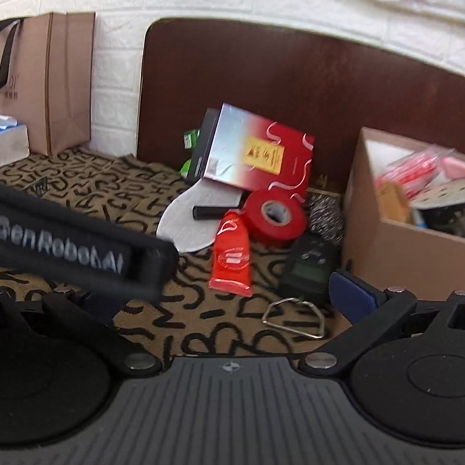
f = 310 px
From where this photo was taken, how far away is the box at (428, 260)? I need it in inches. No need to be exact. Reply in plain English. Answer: From the lens, the box at (428, 260) is about 6 inches away.
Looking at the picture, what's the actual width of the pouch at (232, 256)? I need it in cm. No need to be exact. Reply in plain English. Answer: The real width of the pouch at (232, 256) is roughly 4 centimetres.
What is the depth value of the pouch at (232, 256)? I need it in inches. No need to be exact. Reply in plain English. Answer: The range from the camera to the pouch at (232, 256) is 11 inches.
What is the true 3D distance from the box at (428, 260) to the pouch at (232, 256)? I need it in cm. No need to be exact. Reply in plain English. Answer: Between the box at (428, 260) and the pouch at (232, 256), the distance is 18 centimetres.
